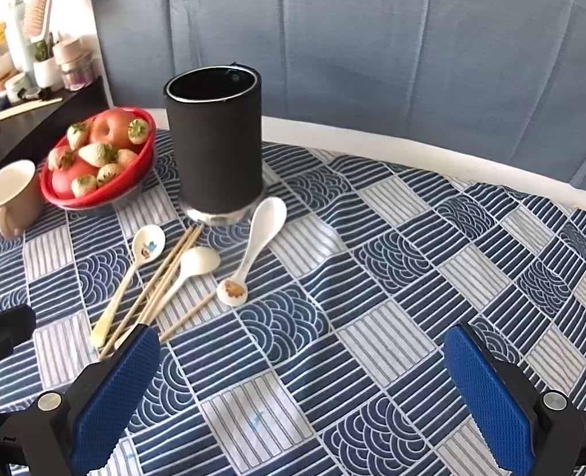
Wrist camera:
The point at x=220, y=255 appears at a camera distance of 39.2 cm.
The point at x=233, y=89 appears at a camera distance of 39.6 cm.
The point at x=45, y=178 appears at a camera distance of 38.8 cm.
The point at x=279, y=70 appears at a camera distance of 51.2 cm.
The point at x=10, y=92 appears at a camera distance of 52.2 cm.
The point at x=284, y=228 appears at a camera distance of 42.1 cm.
